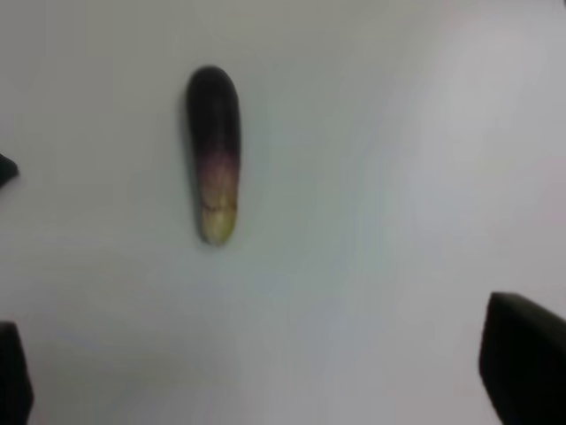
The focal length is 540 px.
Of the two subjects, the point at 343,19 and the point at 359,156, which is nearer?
the point at 359,156

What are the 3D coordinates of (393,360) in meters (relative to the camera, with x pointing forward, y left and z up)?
(0.367, -0.071, -0.092)

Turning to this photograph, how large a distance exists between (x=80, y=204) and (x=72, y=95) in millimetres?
107

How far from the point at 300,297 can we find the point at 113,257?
139 mm

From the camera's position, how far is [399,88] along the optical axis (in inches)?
18.31

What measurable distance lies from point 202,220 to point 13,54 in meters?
0.248

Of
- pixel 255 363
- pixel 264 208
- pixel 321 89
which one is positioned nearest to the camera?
pixel 255 363

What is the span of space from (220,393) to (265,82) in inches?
10.15

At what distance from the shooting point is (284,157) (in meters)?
0.434

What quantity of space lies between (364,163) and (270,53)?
13.7cm

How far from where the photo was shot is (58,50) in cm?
48.1

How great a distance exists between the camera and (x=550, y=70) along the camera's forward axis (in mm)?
475

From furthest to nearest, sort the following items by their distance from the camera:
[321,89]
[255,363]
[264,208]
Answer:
[321,89]
[264,208]
[255,363]

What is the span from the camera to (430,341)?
0.373m

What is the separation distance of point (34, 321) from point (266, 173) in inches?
7.76

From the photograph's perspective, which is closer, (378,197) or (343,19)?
(378,197)

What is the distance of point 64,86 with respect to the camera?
18.23 inches

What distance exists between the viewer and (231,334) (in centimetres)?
37.3

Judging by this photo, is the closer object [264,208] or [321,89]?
[264,208]

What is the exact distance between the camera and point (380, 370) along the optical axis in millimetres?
365

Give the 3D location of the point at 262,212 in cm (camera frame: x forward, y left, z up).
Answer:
(41.2, 2.0, 0.8)

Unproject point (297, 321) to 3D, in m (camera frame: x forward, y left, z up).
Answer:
(0.377, -0.006, -0.068)

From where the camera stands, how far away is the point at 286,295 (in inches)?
15.15
